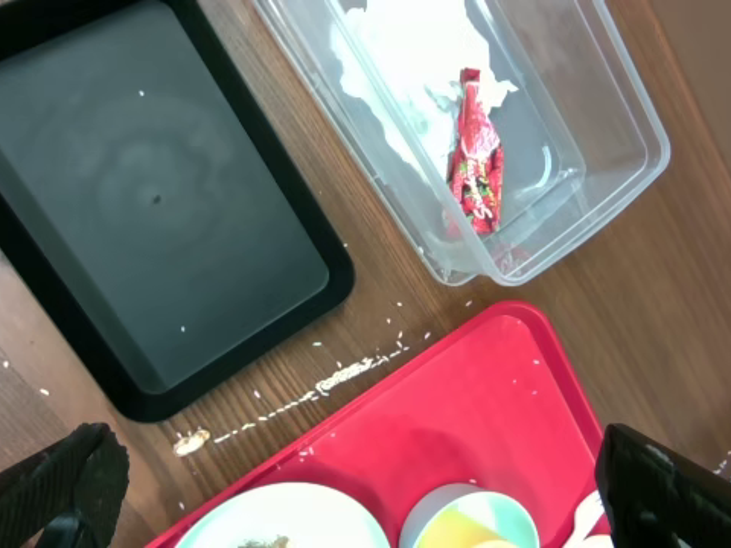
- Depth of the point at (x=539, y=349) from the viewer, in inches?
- Close to 18.0 in.
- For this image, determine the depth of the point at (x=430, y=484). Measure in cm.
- Somewhere near 42.5 cm.
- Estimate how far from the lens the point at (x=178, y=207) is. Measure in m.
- The camera is 0.363 m from the point at (x=178, y=207).
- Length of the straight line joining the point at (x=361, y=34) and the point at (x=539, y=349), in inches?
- Close to 12.4 in.
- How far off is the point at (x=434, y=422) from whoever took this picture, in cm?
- It's roughly 42.6 cm from the lens.
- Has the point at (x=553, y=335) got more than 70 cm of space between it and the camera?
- nope
